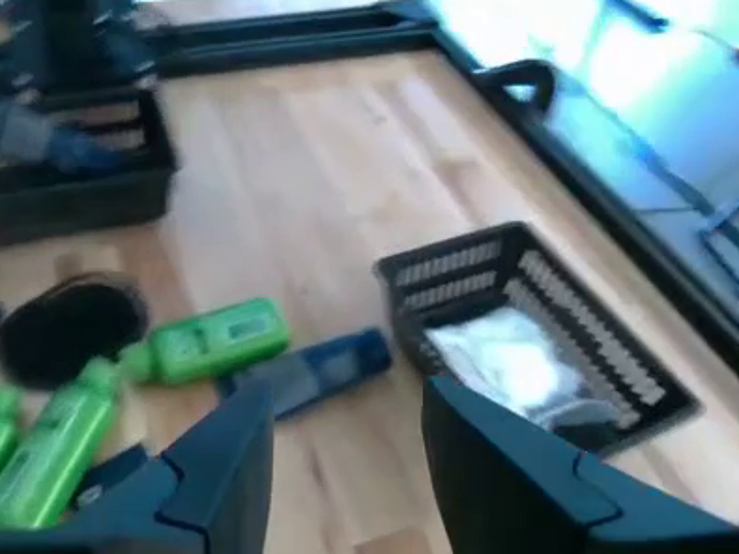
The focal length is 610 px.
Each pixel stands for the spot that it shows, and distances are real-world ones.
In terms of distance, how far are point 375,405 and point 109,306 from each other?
180 millimetres

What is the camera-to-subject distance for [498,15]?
9.059 feet

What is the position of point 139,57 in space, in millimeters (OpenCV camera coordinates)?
(-211, -202, 541)

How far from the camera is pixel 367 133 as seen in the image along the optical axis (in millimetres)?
549

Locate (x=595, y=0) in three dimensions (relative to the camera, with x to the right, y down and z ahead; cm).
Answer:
(103.7, -127.9, 297.5)

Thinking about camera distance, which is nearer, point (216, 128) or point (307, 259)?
point (307, 259)

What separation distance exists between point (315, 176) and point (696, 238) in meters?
1.657

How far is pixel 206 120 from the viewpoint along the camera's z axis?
0.536 meters

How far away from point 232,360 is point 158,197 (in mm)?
146

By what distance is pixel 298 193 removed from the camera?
0.482 meters

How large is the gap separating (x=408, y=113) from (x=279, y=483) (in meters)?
0.383

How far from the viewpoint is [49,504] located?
0.882 feet

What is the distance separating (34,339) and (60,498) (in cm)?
11.4

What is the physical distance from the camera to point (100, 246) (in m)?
0.415

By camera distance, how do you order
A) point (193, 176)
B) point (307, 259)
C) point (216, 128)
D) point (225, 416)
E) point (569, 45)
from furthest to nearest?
point (569, 45), point (216, 128), point (193, 176), point (307, 259), point (225, 416)

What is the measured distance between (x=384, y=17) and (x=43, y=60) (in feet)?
1.174

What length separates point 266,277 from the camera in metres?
0.416

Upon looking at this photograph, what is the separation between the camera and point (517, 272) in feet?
1.353

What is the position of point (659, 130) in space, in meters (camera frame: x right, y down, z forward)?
(0.998, -0.509, 2.246)

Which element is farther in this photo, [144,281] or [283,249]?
[283,249]

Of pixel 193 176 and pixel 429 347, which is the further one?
pixel 193 176

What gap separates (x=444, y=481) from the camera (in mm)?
95

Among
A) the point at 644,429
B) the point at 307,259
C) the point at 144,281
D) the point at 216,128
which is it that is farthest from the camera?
the point at 216,128
